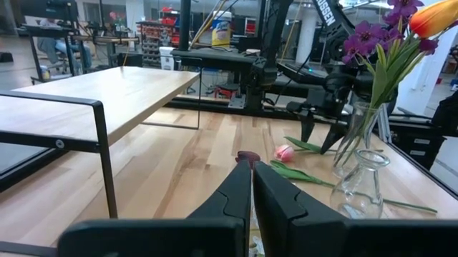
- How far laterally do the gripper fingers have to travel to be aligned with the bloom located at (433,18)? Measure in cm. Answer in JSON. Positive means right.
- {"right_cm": 21.8}
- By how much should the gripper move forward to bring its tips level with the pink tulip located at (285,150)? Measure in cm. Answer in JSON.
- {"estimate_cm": 34.1}
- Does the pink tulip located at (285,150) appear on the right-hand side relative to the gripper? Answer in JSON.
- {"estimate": true}
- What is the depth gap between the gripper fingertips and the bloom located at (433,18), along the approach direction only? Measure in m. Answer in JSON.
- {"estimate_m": 0.192}
